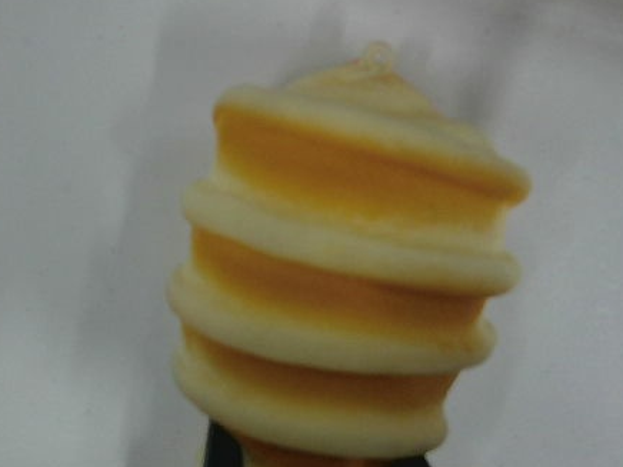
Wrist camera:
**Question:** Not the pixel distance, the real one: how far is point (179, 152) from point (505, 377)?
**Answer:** 90 mm

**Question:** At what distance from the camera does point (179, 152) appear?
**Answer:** 139 mm

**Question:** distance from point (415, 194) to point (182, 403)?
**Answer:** 83 mm

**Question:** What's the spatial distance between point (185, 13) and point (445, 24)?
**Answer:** 52 mm

